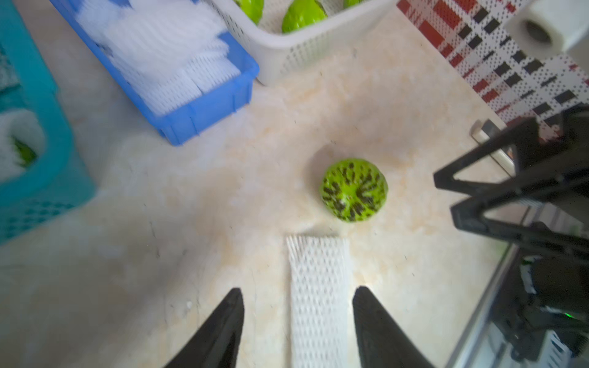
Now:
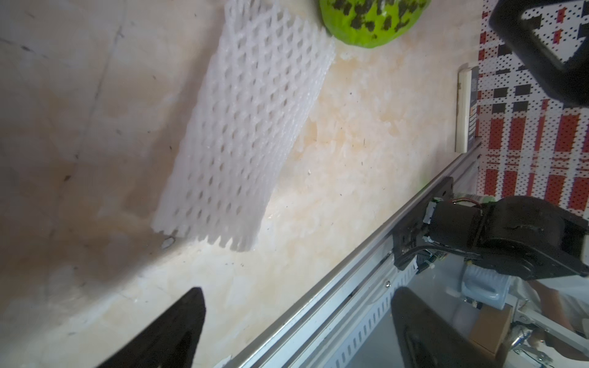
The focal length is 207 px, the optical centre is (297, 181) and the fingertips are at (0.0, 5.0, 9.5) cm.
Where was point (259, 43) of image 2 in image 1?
[308, 265]
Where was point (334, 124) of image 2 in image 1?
[373, 262]
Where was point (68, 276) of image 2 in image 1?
out of view
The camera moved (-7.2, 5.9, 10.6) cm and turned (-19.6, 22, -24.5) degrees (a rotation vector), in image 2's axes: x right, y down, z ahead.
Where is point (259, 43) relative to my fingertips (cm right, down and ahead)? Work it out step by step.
Same point in image 1: (308, 265)
Lens distortion: small, but non-square pixels can throw off triangulation
Depth ≈ 13.2 cm
Right of the camera ≈ -2.4 cm
Down from the camera ≈ -8.3 cm
From the fingertips = (right, down, depth) - fingertips = (-2.4, -8.3, 13.2) - (0.0, 5.0, 9.5) = (-2.4, -13.3, 3.7) cm
If I closed now, would that point be between the fingertips? no
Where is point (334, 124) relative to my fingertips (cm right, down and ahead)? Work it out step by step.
Same point in image 1: (373, 262)
Lens distortion: small, but non-square pixels can throw off triangulation
Depth ≈ 18.9 cm
Right of the camera ≈ 3.4 cm
Down from the camera ≈ -4.9 cm
From the fingertips = (right, down, depth) - fingertips = (3.4, -4.9, 18.9) - (0.0, 5.0, 9.5) = (3.4, -9.9, 9.4) cm
If I closed now, would that point be between the fingertips? no
